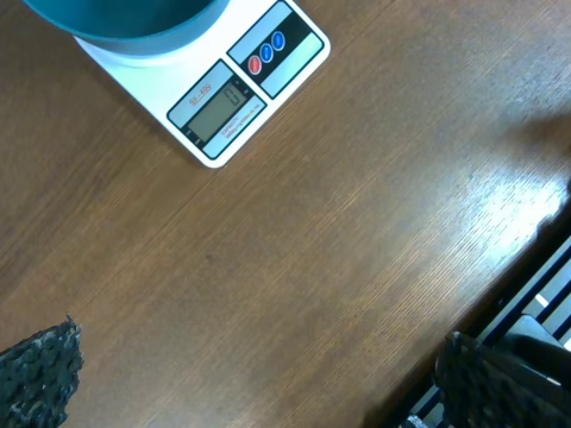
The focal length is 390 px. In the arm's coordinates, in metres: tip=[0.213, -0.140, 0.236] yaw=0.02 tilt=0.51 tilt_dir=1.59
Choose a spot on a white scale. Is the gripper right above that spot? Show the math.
White scale: pixel (213, 88)
Spot straight below the gripper: (264, 267)
Error right in the image ≈ -0.044 m
Error up in the image ≈ 0.152 m
Image right, in the arm's axes = (cos(yaw), sin(yaw)) = (cos(0.02), sin(0.02)) = (1.000, 0.020)
Image up, in the arm's axes = (-sin(yaw), cos(yaw)) = (-0.020, 1.000)
Move = error right · image right + error up · image up = -0.044 · (1.000, 0.020) + 0.152 · (-0.020, 1.000) = (-0.047, 0.151) m
Target = tip + move = (0.213, -0.140) + (-0.047, 0.151) = (0.166, 0.011) m
Distance to move = √((-0.047)² + 0.151²) = 0.158 m
Lined up (within 0.02 m)? 0.158 ≥ 0.02, so no
